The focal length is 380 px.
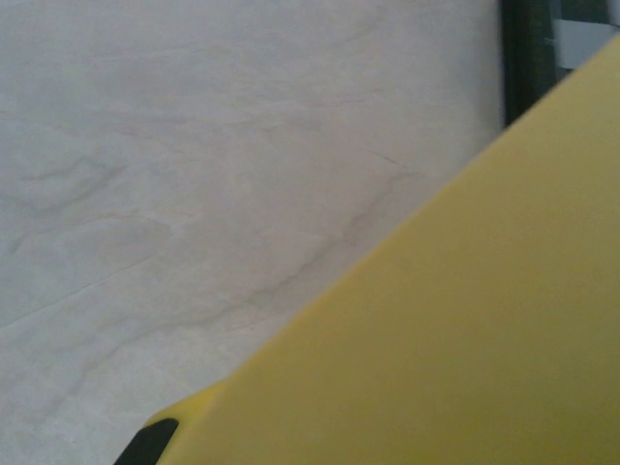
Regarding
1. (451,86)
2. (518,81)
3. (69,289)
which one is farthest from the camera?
(451,86)

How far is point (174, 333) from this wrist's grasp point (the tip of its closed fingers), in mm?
167

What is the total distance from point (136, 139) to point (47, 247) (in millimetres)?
94

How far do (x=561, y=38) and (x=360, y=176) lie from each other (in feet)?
0.537

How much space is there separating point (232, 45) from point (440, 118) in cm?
17.0

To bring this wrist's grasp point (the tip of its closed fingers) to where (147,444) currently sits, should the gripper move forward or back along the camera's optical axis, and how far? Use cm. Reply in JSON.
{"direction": "back", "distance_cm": 3.5}

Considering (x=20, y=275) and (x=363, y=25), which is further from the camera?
(x=363, y=25)

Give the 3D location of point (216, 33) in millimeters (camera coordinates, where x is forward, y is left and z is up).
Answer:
(298, 70, 158)

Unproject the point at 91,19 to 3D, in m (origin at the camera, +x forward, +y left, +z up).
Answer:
(0.299, 0.169, 0.170)

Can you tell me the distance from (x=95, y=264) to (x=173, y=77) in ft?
0.488

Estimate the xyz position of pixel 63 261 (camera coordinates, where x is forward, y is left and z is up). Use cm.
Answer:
(24.7, 15.8, -1.8)

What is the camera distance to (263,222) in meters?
0.257

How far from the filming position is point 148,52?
0.292 metres

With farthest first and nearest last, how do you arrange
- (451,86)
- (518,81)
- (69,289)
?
(451,86) > (518,81) > (69,289)

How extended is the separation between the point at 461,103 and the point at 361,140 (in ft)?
0.278

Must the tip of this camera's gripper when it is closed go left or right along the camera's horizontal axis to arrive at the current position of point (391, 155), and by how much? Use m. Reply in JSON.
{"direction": "right", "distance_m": 0.062}

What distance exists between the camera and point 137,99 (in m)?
0.281

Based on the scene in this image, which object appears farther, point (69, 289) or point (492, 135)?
point (492, 135)

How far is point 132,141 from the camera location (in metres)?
0.271

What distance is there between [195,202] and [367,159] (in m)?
0.125

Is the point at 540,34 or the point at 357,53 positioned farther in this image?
the point at 357,53

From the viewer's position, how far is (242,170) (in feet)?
0.877

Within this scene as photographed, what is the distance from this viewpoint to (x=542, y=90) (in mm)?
243

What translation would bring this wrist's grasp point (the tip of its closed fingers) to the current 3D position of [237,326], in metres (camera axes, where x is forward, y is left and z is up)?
(0.146, 0.043, -0.023)

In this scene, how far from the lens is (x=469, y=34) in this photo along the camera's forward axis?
30.4cm

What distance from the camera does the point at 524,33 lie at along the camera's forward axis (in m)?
0.268

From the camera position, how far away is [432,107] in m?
0.285
